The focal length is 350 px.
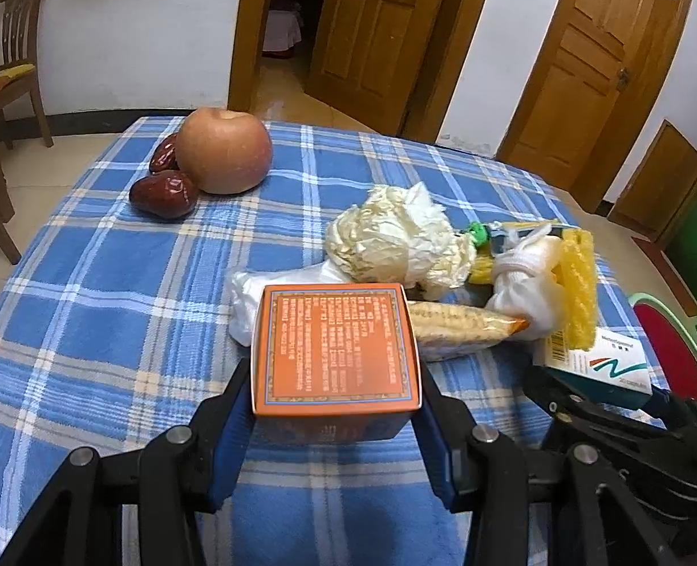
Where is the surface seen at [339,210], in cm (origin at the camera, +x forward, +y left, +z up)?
(27.1, 0.7, 5.7)

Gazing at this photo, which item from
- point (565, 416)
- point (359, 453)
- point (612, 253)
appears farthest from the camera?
point (612, 253)

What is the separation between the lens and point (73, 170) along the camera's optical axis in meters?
1.10

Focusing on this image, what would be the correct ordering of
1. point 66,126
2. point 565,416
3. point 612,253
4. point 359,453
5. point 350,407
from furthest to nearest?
point 612,253, point 66,126, point 359,453, point 565,416, point 350,407

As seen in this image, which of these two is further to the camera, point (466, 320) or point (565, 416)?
point (466, 320)

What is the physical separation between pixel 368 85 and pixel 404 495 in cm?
201.0

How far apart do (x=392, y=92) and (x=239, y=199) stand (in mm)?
1723

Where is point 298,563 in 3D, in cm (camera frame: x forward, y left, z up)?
(10.8, 1.9, -11.5)

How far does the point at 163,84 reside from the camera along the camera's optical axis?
1.21m

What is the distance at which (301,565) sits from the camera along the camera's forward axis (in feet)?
0.35

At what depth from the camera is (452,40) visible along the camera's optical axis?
118.8 centimetres

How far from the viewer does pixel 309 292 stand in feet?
0.38

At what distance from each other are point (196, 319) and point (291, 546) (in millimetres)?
125

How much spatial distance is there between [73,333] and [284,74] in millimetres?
2754

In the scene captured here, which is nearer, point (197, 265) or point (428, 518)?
point (428, 518)

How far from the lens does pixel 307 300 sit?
11.2cm

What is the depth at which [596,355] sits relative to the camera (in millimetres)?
177

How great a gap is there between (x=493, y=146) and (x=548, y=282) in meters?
1.72

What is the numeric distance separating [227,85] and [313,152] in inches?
50.81

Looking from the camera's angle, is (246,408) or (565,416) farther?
(565,416)

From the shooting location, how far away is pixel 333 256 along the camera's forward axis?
0.19 metres

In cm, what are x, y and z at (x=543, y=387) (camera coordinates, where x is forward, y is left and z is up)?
(16.2, -10.5, -5.7)

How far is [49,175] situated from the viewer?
3.414 feet
